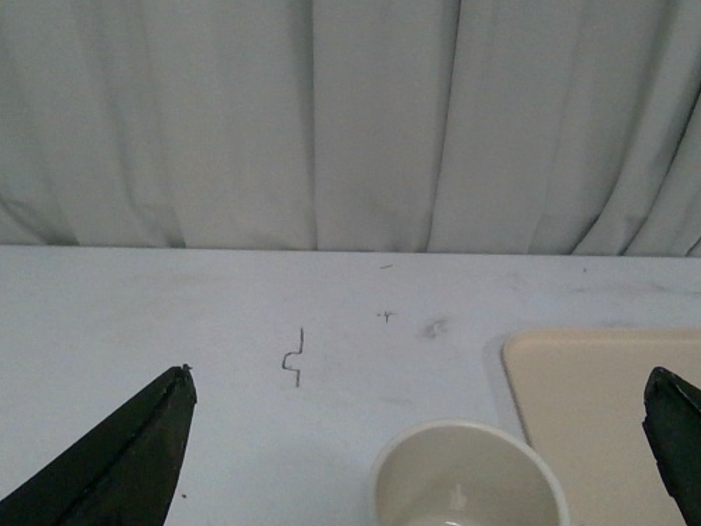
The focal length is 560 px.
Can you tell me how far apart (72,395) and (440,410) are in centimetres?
28.3

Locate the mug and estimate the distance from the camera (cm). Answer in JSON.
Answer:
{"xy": [470, 504], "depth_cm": 34.0}

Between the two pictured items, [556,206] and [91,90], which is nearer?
[91,90]

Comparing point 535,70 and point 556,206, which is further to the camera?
point 556,206

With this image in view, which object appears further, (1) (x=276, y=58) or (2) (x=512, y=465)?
(1) (x=276, y=58)

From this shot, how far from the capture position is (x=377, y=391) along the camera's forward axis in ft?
1.454

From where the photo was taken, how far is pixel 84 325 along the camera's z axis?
19.86 inches

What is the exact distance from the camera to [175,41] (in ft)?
1.512

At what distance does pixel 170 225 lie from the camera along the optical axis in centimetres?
59.9

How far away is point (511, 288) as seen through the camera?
564mm

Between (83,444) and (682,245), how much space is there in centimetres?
66.2

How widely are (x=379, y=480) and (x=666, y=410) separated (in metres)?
0.213

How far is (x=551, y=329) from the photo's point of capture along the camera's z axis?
49.3cm

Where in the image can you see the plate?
(638, 418)

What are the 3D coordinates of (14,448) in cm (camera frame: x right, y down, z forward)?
(-23.2, 12.8, 39.0)

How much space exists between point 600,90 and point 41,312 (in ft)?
1.800

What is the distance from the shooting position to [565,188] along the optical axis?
0.553 meters

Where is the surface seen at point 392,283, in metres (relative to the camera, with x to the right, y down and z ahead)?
(0.043, 0.020, 0.570)

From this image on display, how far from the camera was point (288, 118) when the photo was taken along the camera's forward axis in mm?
504
